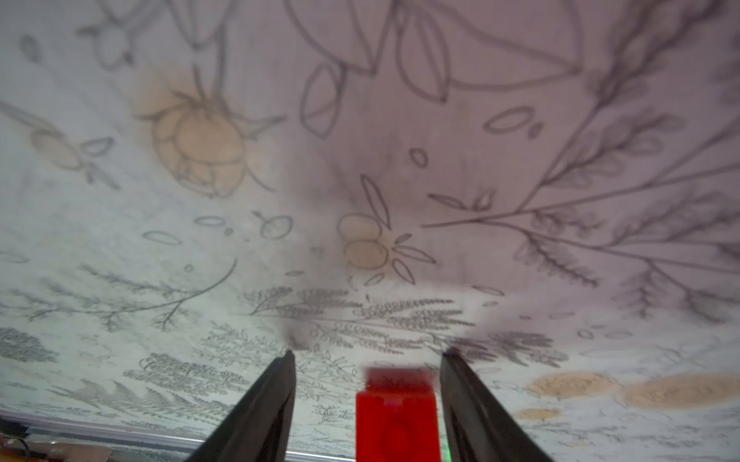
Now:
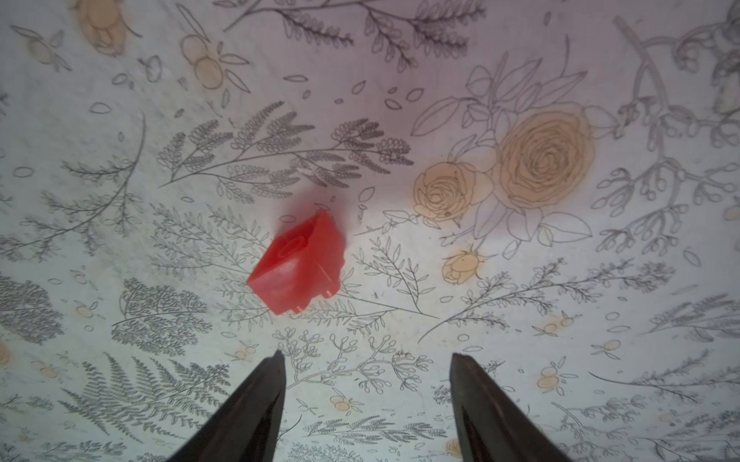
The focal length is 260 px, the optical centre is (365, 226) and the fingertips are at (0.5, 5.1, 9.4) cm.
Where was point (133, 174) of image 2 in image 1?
[195, 298]
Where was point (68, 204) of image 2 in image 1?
[83, 295]
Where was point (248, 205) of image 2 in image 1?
[343, 347]
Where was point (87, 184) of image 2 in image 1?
[119, 289]
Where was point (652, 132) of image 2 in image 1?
out of view
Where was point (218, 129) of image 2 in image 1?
[344, 297]
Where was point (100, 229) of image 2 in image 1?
[129, 320]
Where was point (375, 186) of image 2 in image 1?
[502, 368]
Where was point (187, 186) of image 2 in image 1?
[271, 322]
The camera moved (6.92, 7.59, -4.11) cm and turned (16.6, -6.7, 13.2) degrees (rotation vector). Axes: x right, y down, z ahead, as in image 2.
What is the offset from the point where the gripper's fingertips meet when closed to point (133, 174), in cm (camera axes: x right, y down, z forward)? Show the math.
Same point in image 1: (195, 298)
Lens distortion: small
Corrected for the turn = (195, 298) rotated by (-16.6, 6.7, -13.2) degrees = (244, 419)
Disparity in y = 419 − 174 = 245 px
Pixels from centre = 419 − 226 = 193 px
Depth = (focal length × move down − pixels from centre × move ahead) ÷ disparity = (260 × 7.59 − 193 × (-4.11)) ÷ 245 = (1973.4 − (-793.23)) ÷ 245 = 2766.63 ÷ 245 = 11.3 cm
Right of the camera ≈ -10.1 cm
Down from the camera ≈ -2.1 cm
Offset = (right, down, depth) − fingertips = (-10.1, -2.1, 11.3) − (0.5, 5.1, 9.4) = (-10.6, -7.2, 1.9) cm
Between the fingers? no
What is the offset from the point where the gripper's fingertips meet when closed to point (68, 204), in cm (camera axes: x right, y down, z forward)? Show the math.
Same point in image 1: (83, 295)
Lens distortion: small
Corrected for the turn = (83, 295) rotated by (-16.6, 6.7, -13.2) degrees = (136, 437)
Disparity in y = 437 − 204 = 233 px
Pixels from centre = 437 − 226 = 211 px
Depth = (focal length × move down − pixels from centre × move ahead) ÷ disparity = (260 × 7.59 − 211 × (-4.11)) ÷ 233 = (1973.4 − (-867.21)) ÷ 233 = 2840.61 ÷ 233 = 12.2 cm
Right of the camera = (x − centre x) × depth ÷ focal length = (68 − 365) × 12.2 ÷ 260 = -13.9 cm
Down from the camera = (y − centre y) × depth ÷ focal length = (204 − 226) × 12.2 ÷ 260 = -1.0 cm
Offset = (right, down, depth) − fingertips = (-13.9, -1.0, 12.2) − (0.5, 5.1, 9.4) = (-14.4, -6.1, 2.8) cm
Between the fingers? no
